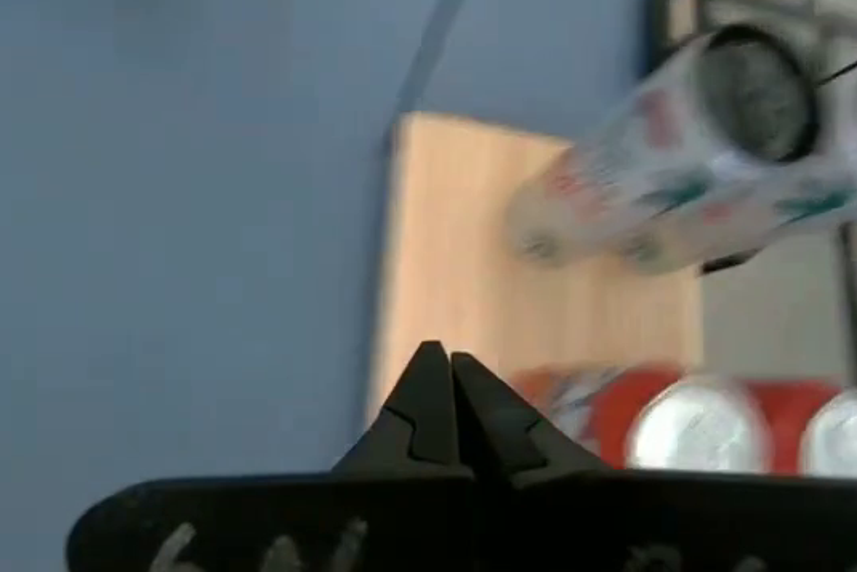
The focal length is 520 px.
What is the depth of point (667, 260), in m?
0.30
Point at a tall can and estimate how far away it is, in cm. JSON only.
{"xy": [713, 124], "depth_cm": 17.1}
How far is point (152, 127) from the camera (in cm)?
32.9
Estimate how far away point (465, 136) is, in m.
0.32
